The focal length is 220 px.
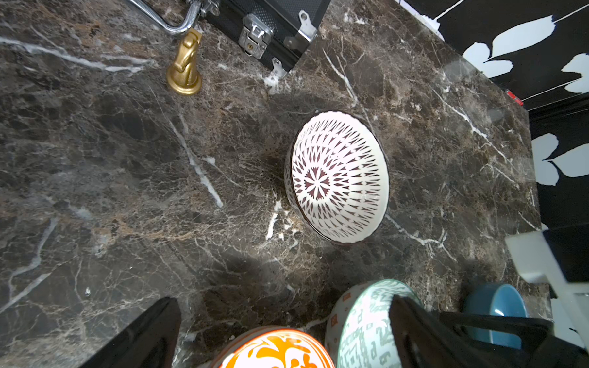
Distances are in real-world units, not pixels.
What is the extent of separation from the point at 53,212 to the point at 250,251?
146mm

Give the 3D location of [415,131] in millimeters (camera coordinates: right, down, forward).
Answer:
(193, -79, 360)

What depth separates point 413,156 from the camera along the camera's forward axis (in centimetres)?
34.9

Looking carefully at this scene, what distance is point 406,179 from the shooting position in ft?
1.092

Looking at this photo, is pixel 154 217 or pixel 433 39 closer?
pixel 154 217

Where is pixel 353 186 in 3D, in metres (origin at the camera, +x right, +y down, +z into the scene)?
(0.060, 0.002, 0.229)

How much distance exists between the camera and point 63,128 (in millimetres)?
153

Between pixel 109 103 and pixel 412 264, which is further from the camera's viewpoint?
pixel 412 264

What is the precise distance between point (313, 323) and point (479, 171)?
1.405ft

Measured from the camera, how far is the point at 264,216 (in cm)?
21.9

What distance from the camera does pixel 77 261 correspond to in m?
0.147

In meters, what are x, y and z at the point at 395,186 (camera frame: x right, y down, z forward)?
(0.142, 0.003, 0.318)

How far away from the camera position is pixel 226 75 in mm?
220

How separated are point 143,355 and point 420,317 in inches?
3.75

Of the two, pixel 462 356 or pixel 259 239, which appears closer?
pixel 462 356

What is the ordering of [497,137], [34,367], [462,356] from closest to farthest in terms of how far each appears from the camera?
1. [462,356]
2. [34,367]
3. [497,137]

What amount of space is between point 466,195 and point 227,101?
42.6 cm

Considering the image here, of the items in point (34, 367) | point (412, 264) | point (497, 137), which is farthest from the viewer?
point (497, 137)

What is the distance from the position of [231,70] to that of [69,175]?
16.0 centimetres

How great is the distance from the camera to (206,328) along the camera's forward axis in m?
0.180

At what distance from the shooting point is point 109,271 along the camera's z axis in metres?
0.155

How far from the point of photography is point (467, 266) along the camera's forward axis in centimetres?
37.5

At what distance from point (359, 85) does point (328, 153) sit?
5.81 inches
